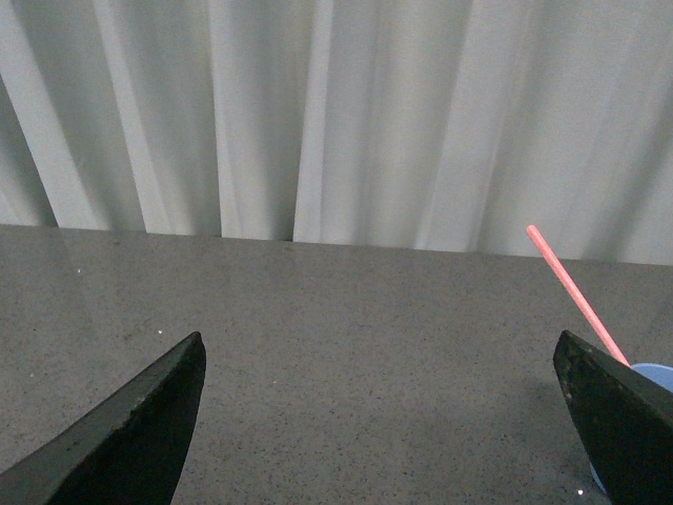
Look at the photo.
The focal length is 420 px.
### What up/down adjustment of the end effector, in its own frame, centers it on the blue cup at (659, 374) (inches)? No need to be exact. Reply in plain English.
According to the wrist camera, the blue cup at (659, 374) sits relative to the claw's center line at 7 inches down.

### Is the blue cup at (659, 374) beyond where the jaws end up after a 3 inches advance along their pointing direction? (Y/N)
Y

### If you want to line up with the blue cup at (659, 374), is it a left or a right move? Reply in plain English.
To reach the blue cup at (659, 374), the hand has to go right.

